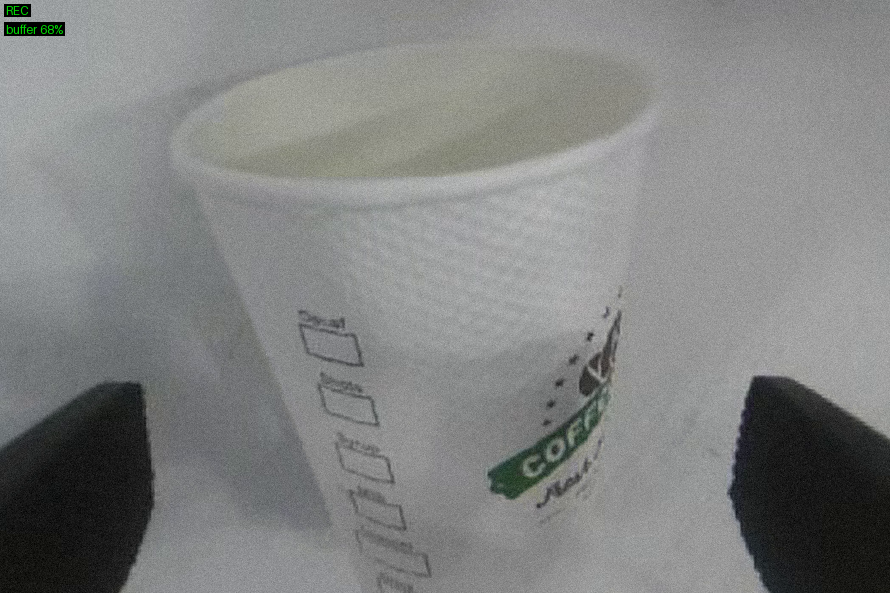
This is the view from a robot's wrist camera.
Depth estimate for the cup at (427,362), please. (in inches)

5.7 in

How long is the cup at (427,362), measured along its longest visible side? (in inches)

4.2 in

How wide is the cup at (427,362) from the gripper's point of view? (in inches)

2.8 in

